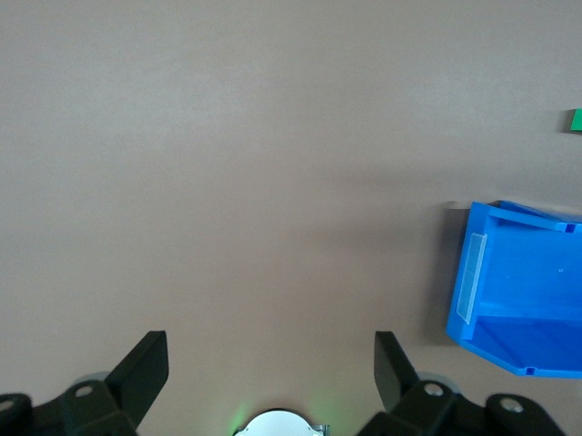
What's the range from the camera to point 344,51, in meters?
Somewhere near 0.548 m.

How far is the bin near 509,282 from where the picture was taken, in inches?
25.5 in, roughly.

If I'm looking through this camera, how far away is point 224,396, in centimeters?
The camera is 70.3 cm from point 224,396.

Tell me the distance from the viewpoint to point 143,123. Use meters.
0.573 m or so.

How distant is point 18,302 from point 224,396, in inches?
~16.8 in

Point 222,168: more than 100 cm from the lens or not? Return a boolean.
False

